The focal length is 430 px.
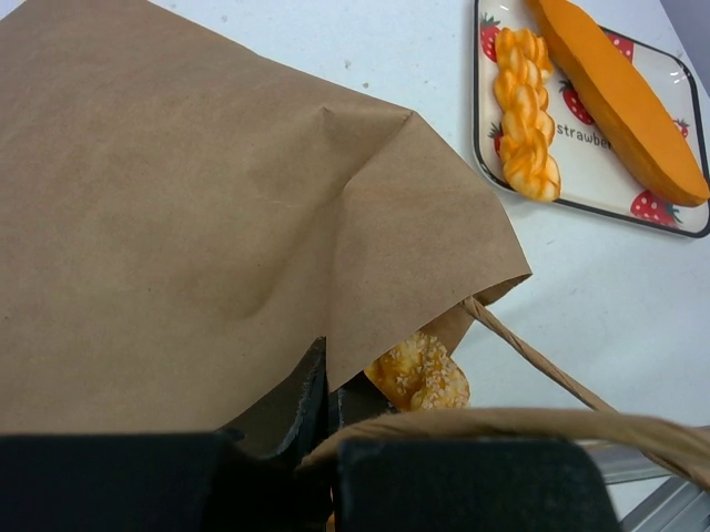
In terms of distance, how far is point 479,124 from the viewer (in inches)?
17.85

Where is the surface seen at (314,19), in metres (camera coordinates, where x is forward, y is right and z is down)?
(0.426, -0.047, -0.248)

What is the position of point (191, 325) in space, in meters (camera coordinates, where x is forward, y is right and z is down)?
(0.295, -0.117, 0.038)

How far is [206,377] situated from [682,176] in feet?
1.760

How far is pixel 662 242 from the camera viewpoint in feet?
1.707

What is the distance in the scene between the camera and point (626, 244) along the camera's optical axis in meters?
0.499

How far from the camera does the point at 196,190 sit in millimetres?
309

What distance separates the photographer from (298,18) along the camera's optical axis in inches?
16.55

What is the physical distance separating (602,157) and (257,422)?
1.833 ft

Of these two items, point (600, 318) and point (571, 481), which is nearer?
point (571, 481)

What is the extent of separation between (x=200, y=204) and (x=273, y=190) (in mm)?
53

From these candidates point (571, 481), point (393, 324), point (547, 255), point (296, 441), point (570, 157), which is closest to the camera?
point (571, 481)

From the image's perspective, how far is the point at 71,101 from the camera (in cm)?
30.9

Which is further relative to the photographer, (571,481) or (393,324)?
(393,324)

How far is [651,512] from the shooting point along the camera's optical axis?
0.424m

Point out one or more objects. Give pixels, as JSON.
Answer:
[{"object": "string handle", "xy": [533, 355]}]

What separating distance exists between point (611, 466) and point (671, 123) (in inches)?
15.08

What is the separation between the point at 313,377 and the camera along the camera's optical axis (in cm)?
10.4
